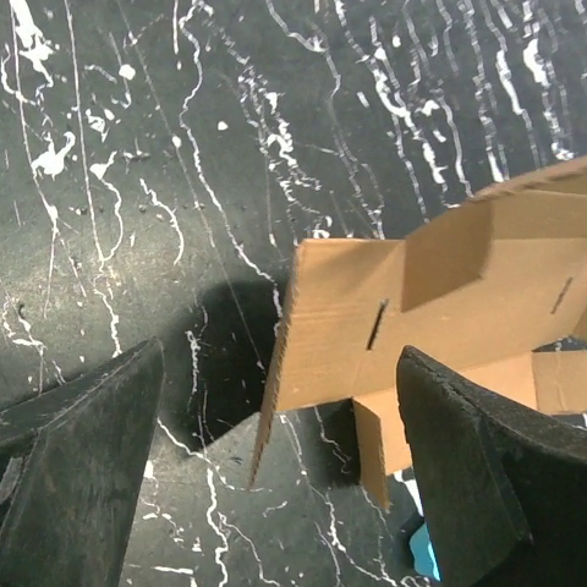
How far would my fingertips travel in a straight line to get to the paper box @ (568, 250) in meters?
0.231
